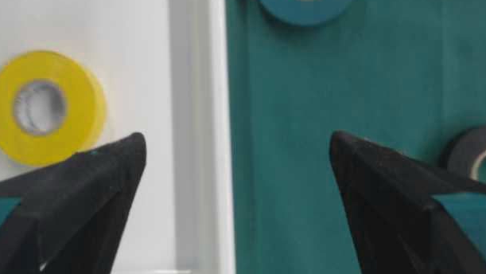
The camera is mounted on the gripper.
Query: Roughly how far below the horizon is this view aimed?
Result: 87°.
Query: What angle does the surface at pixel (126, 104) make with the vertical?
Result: 89°.
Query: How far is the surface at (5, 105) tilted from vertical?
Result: 87°.
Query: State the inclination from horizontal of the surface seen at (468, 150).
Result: 2°.
